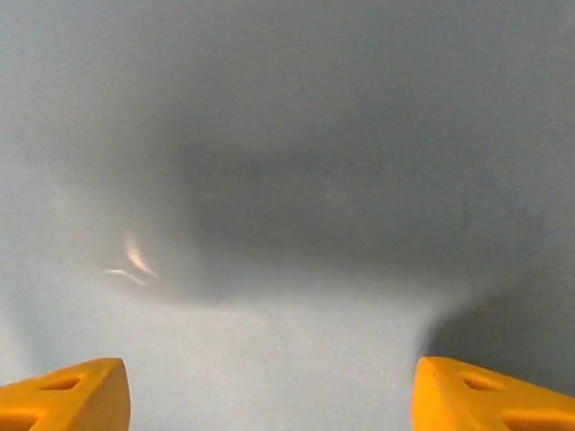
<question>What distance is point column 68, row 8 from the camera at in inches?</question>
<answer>3.3 inches</answer>
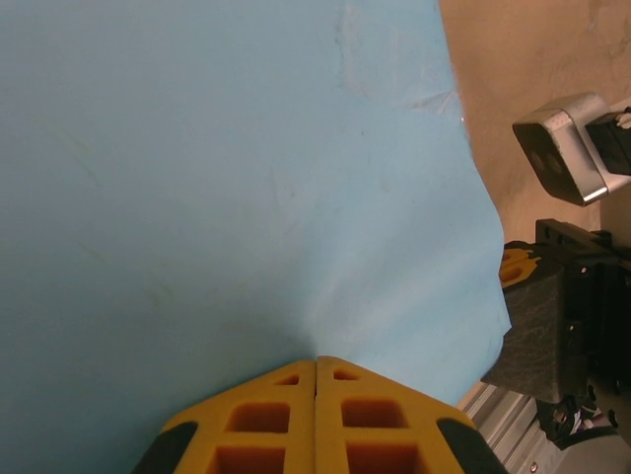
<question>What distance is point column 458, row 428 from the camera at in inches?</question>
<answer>2.4 inches</answer>
